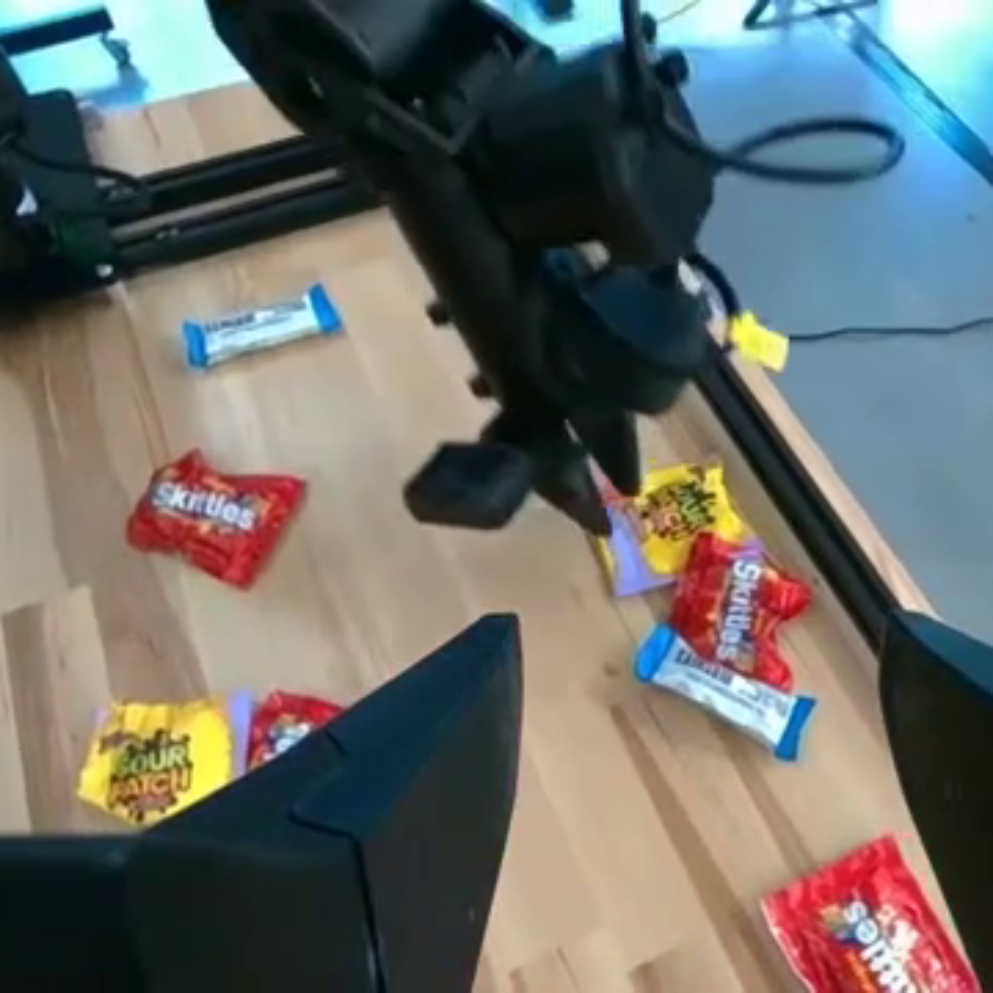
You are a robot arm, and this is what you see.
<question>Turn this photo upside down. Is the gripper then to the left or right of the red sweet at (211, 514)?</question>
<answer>Left.</answer>
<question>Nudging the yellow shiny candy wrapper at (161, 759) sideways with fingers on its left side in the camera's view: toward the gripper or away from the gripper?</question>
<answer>Toward the gripper.</answer>
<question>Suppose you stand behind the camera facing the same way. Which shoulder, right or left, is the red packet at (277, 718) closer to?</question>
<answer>Left.</answer>
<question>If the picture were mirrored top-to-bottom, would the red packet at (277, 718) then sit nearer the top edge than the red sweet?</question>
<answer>Yes.</answer>
